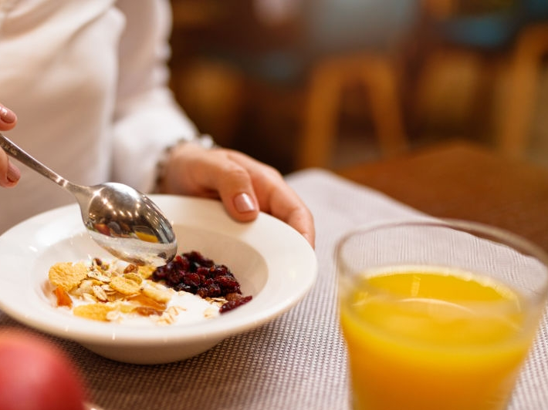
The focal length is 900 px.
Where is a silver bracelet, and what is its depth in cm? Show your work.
Position in the image: (170, 147)
Edges: (156, 171), (207, 134)
Size in pixels = √((207 − 156)² + (171 − 134)²) = 63 px
Actual size ≈ 5.5 cm
Distance from the camera = focal length × actual size ÷ size in pixels = 900 × 5.5 ÷ 63 = 78.6 cm
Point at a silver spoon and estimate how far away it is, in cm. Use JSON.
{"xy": [108, 211], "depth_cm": 60.1}
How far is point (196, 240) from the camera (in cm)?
63.3
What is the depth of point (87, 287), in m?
0.569
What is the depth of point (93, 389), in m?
0.504
